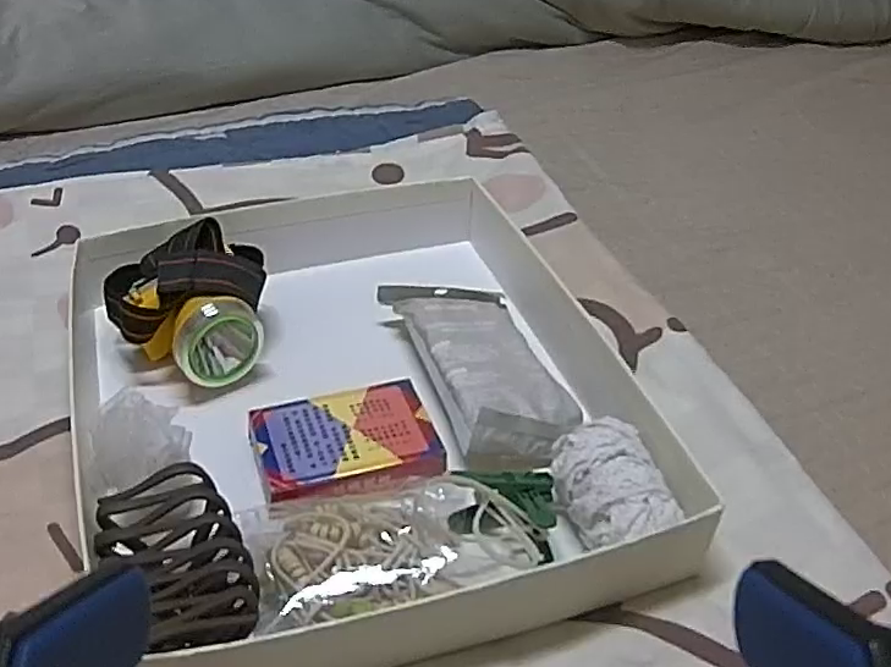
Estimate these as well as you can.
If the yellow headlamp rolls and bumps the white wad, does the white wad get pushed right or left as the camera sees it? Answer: right
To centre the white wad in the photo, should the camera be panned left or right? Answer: right
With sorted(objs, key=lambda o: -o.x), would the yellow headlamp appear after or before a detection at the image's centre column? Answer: after
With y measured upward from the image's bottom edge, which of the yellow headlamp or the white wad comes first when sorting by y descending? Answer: the yellow headlamp
